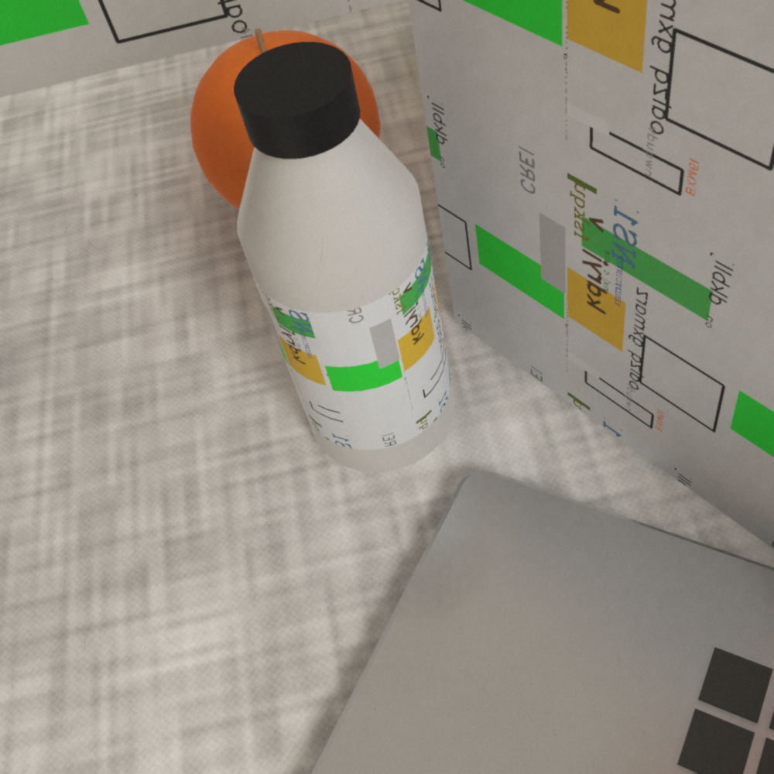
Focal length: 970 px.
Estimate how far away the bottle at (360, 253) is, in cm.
27.8
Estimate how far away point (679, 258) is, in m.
0.247
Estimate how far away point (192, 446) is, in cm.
36.0
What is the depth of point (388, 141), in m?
0.446
